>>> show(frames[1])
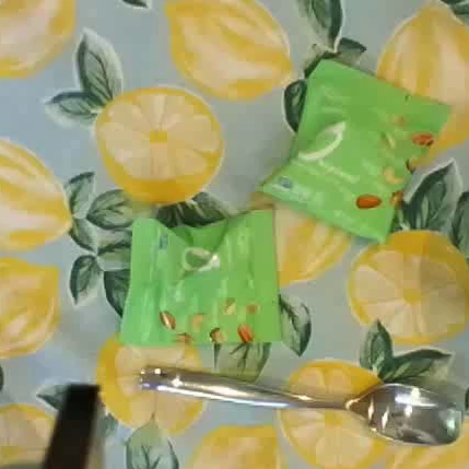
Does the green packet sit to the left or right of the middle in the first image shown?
right

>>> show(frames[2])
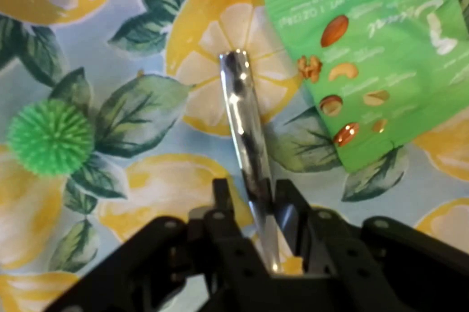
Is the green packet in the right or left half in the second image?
right

